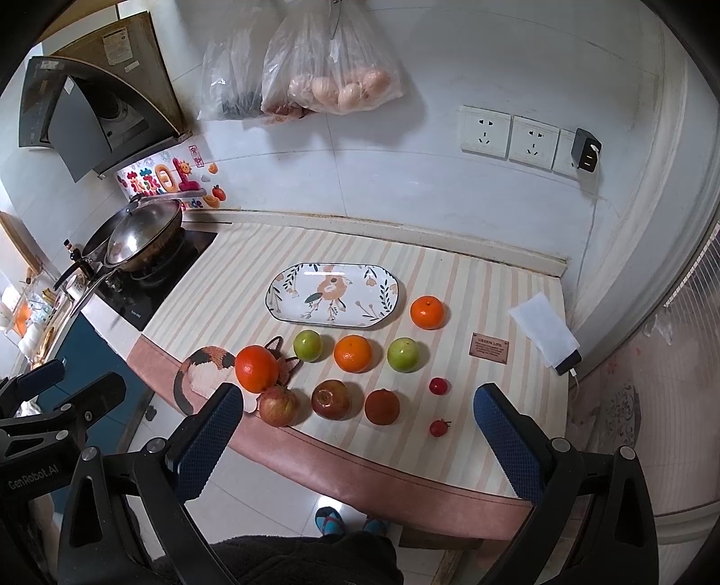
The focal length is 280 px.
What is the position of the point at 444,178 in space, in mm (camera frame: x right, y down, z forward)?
(171, -252, 495)

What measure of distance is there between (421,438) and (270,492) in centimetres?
101.2

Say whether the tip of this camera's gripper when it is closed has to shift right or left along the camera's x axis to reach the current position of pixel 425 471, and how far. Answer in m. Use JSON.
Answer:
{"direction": "right", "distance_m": 0.099}

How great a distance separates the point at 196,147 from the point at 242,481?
135.8cm

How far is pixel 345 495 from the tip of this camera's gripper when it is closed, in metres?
0.330

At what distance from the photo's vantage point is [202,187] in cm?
76.3

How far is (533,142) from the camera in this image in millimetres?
351

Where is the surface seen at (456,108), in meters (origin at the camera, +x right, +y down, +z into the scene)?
(0.169, -0.338, 0.368)

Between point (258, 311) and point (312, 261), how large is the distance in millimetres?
179

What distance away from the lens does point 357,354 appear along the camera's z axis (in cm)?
44.6

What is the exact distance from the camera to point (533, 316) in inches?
18.56

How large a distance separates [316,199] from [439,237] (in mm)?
320

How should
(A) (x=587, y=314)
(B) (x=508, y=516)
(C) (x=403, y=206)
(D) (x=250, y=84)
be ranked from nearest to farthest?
(B) (x=508, y=516)
(D) (x=250, y=84)
(A) (x=587, y=314)
(C) (x=403, y=206)

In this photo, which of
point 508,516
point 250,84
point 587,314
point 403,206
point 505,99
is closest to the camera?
point 508,516

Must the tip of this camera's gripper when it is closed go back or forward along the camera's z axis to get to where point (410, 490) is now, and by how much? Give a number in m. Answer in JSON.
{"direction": "forward", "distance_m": 0.211}

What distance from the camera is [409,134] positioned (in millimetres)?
445

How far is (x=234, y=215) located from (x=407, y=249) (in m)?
0.563

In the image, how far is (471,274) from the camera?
571 millimetres

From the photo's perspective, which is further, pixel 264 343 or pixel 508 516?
pixel 264 343

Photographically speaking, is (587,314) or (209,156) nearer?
(587,314)

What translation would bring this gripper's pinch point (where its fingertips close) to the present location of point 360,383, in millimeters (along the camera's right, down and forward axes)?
(2, 95, 330)

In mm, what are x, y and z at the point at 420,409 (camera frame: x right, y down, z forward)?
(99, 167, 418)

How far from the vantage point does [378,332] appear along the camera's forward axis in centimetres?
51.7

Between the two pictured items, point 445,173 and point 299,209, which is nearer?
point 445,173

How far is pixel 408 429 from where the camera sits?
400 millimetres

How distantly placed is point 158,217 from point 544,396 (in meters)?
1.041

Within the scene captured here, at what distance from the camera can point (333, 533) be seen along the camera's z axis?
2.664 ft
